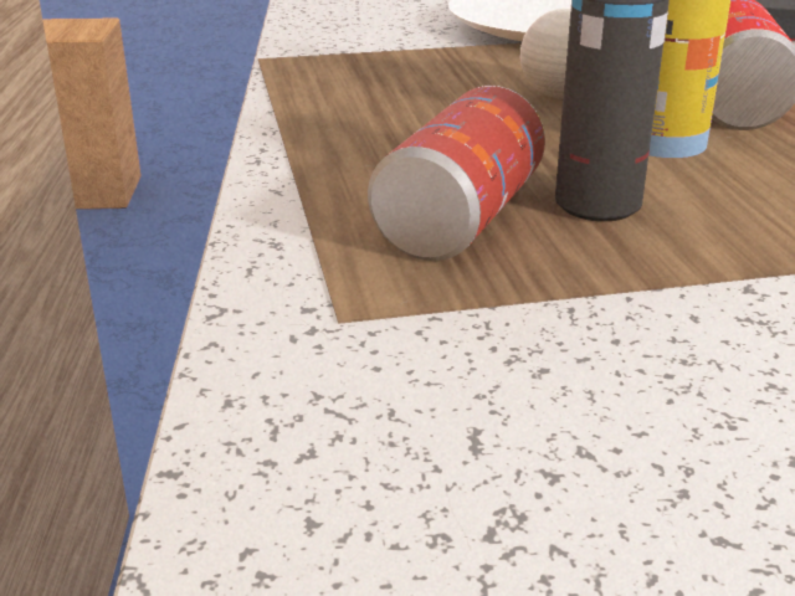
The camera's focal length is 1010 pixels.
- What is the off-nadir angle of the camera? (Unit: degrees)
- approx. 60 deg
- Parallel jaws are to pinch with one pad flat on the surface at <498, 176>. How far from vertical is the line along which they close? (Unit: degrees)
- approx. 73 deg
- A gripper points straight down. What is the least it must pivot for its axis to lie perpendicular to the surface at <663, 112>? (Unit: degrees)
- approx. 90 deg
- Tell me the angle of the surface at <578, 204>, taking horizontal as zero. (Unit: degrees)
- approx. 90 deg
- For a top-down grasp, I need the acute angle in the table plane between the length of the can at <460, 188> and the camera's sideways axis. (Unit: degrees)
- approx. 65 deg
